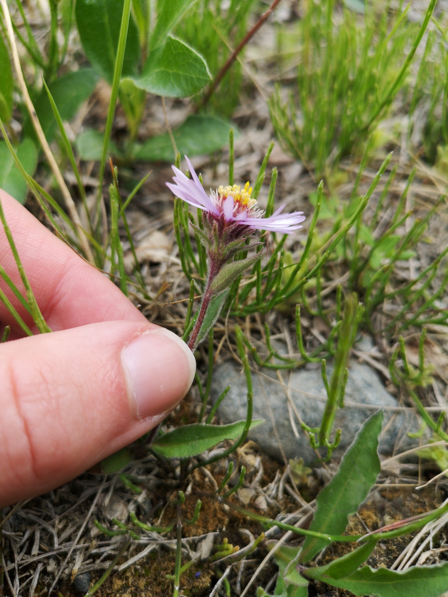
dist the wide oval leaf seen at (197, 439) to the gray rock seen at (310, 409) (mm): 37
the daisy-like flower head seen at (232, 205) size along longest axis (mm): 28
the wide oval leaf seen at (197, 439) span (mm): 24
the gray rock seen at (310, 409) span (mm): 53
